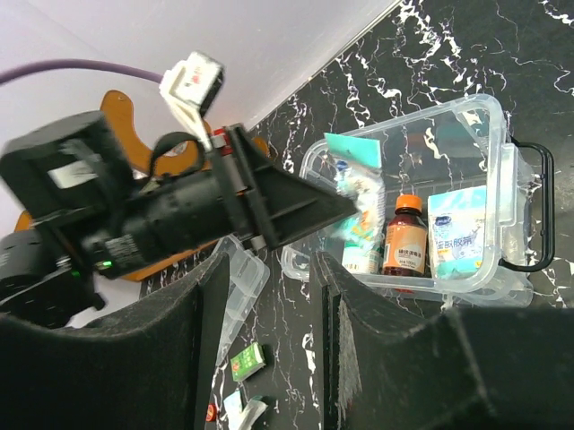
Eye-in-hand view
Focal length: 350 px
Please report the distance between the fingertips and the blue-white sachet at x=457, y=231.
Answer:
0.268 m.
